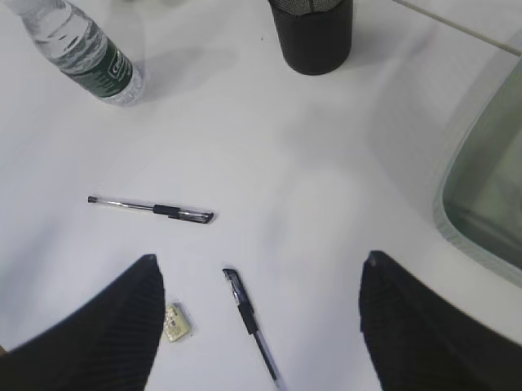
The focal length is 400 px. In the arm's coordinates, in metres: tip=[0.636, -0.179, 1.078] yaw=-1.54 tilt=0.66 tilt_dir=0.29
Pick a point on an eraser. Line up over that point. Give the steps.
Eraser: pixel (174, 321)
Where the gripper would land: (312, 263)
Error right in the picture: about -0.139 m
Error up in the picture: about -0.054 m
Picture right, in the arm's axes = (cos(yaw), sin(yaw)) = (cos(-1.54), sin(-1.54)) = (0.031, -1.000)
Picture up, in the arm's axes = (-sin(yaw), cos(yaw)) = (1.000, 0.031)
Move = error right * picture right + error up * picture up = -0.139 * (0.031, -1.000) + (-0.054) * (1.000, 0.031) = (-0.058, 0.137) m
Goal = tip + move = (0.636, -0.179) + (-0.058, 0.137) = (0.578, -0.042) m
Distance to move = sqrt((-0.058)^2 + 0.137^2) = 0.149 m
Already lined up (within 0.02 m)? 0.149 >= 0.02, so no
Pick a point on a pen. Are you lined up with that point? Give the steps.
Pen: pixel (249, 318)
Where the gripper would land: (312, 263)
Error right in the picture: about -0.064 m
Error up in the picture: about -0.051 m
Picture right, in the arm's axes = (cos(yaw), sin(yaw)) = (cos(-1.54), sin(-1.54)) = (0.031, -1.000)
Picture up, in the arm's axes = (-sin(yaw), cos(yaw)) = (1.000, 0.031)
Move = error right * picture right + error up * picture up = -0.064 * (0.031, -1.000) + (-0.051) * (1.000, 0.031) = (-0.053, 0.062) m
Goal = tip + move = (0.636, -0.179) + (-0.053, 0.062) = (0.583, -0.117) m
Distance to move = sqrt((-0.053)^2 + 0.062^2) = 0.082 m
Lined up (within 0.02 m)? 0.082 >= 0.02, so no
